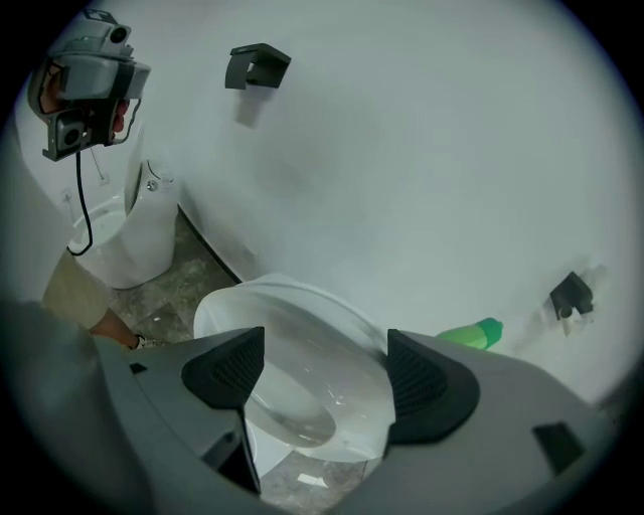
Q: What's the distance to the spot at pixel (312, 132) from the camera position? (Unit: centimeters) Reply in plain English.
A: Looks like 32.7 cm.
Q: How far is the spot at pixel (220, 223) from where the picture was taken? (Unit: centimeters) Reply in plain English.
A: It's 70.5 cm away.
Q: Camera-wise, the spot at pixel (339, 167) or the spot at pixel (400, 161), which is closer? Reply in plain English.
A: The spot at pixel (400, 161) is the nearer one.
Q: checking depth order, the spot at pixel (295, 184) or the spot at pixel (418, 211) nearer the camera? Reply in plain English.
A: The nearer one is the spot at pixel (418, 211).
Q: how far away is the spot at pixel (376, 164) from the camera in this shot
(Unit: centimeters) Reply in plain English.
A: 29.9 cm from the camera.
